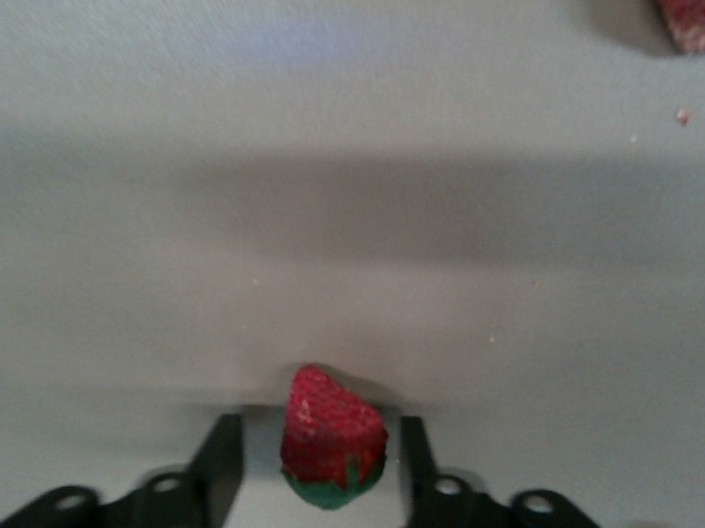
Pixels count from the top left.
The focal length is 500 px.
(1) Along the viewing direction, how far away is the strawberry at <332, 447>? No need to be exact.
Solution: Close to 0.14 m.
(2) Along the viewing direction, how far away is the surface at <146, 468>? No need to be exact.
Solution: Close to 0.16 m.
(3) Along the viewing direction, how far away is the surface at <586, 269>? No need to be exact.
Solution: Close to 0.14 m.
